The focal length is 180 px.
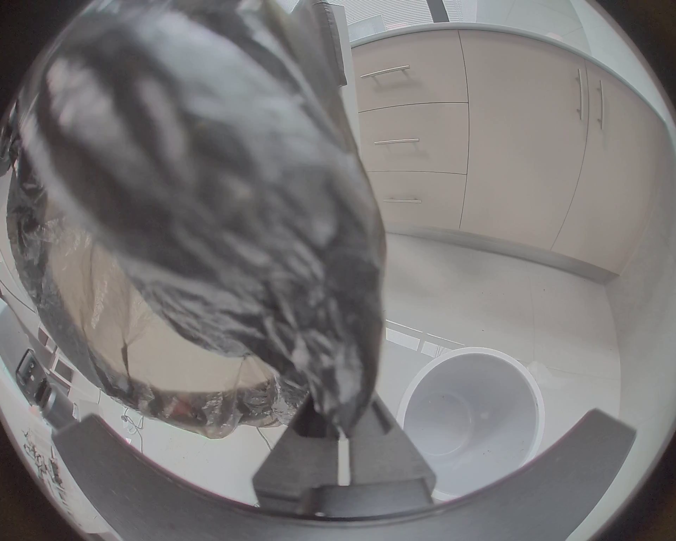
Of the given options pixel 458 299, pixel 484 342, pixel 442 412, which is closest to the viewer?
pixel 442 412

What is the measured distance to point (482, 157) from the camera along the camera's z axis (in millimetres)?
401

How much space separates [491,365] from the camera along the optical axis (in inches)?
8.83

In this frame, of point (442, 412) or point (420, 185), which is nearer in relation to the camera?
point (442, 412)

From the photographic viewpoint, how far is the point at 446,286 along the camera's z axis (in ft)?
1.963

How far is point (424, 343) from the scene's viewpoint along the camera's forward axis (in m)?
0.488

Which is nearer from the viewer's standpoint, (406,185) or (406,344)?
(406,344)

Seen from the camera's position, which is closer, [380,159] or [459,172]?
[459,172]

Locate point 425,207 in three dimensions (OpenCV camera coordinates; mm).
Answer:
(338, -247, 638)

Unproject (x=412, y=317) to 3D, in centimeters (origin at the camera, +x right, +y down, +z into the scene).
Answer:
(24.1, 15.0, 55.8)

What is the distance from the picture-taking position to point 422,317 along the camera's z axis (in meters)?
0.548

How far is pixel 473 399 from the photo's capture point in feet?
1.003

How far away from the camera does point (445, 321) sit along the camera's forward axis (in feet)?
1.688

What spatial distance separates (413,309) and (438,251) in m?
0.317

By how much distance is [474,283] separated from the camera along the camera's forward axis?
571 millimetres

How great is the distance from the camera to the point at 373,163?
62.2 cm

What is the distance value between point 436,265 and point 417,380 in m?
0.562

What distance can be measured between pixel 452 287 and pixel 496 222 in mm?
288

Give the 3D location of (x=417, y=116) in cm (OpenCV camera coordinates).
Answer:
(24.2, -47.3, 42.1)

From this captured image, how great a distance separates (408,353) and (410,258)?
1.335ft

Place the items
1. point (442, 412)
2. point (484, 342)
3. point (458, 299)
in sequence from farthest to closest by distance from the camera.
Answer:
point (458, 299) → point (484, 342) → point (442, 412)

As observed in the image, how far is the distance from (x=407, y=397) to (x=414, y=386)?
1.9 centimetres

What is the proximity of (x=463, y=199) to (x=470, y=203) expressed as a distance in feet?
0.099
